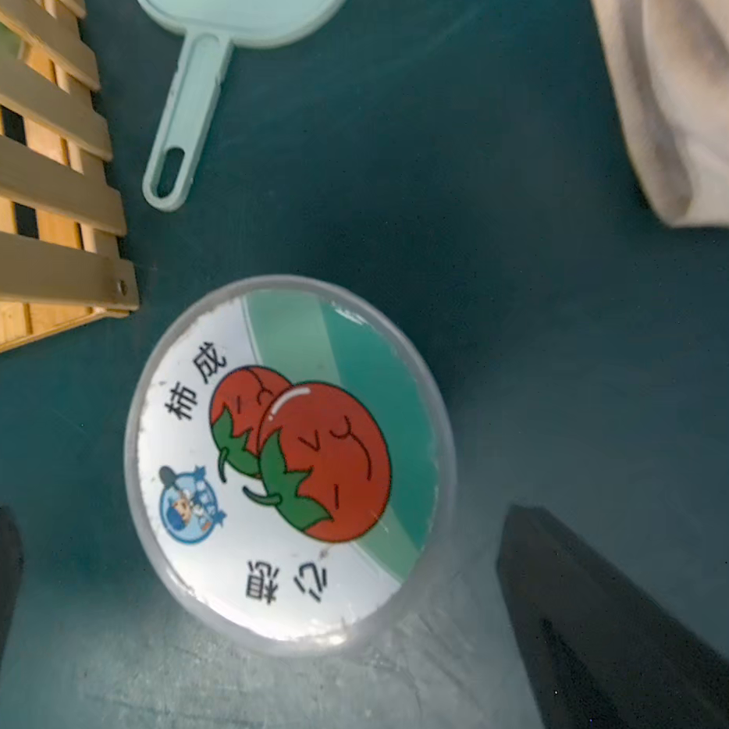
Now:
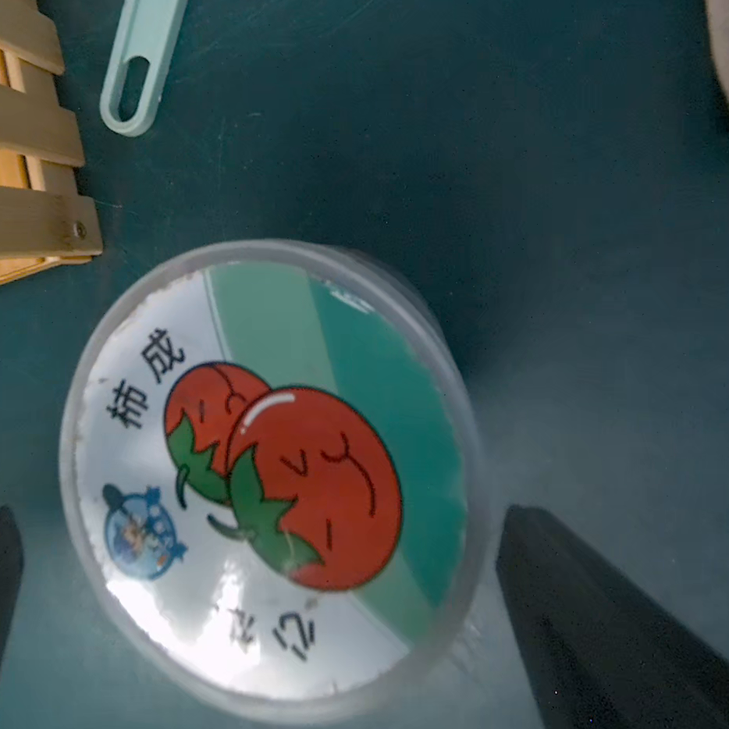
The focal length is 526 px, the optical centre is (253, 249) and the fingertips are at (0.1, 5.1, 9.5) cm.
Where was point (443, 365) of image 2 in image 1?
[418, 363]
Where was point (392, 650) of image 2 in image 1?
[387, 587]
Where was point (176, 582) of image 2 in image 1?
[217, 544]
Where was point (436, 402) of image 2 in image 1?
[414, 390]
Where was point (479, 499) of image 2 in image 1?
[447, 463]
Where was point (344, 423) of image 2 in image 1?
[347, 408]
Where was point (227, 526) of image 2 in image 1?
[258, 494]
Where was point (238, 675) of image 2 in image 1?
[266, 619]
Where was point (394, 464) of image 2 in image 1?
[384, 438]
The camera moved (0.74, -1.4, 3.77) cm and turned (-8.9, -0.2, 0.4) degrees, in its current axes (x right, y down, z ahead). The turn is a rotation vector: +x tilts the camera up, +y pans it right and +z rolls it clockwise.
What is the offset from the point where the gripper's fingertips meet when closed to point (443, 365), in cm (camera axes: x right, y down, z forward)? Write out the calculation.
Same point in image 1: (418, 363)
Lens distortion: small
Without the rotation = (418, 363) rotated by (8.9, 0.2, -0.4) degrees = (417, 279)
Parallax in y = 279 - 365 = -86 px
Pixels from centre = 279 - 249 = 30 px
Depth = (focal length * move down - pixels from centre * move ahead) / parallax = (526 * (-1.4) - 30 * 3.77) / (-86) = (-736.4 - 113.1) / (-86) = -849.5 / (-86) = 9.9 cm
Right of the camera ~ 3.6 cm
Down from the camera ~ 2.0 cm
From the fingertips = (right, down, depth) - fingertips = (3.6, 2.0, 9.9) - (0.1, 5.1, 9.5) = (3.5, -3.1, 0.4) cm
Between the fingers? no
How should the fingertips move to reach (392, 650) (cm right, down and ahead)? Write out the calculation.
Same point in image 1: (387, 587)
Lens distortion: small
Without the rotation = (387, 587) rotated by (8.9, 0.2, -0.4) degrees = (380, 481)
Parallax in y = 481 - 650 = -169 px
Pixels from centre = 481 - 249 = 232 px
Depth = (focal length * move down - pixels from centre * move ahead) / parallax = (526 * (-1.4) - 232 * 3.77) / (-169) = (-736.4 - 874.64) / (-169) = -1611.04 / (-169) = 9.5 cm
Right of the camera ~ 2.5 cm
Down from the camera ~ 6.8 cm
From the fingertips = (right, down, depth) - fingertips = (2.5, 6.8, 9.5) - (0.1, 5.1, 9.5) = (2.4, 1.7, 0.0) cm
Between the fingers? maybe
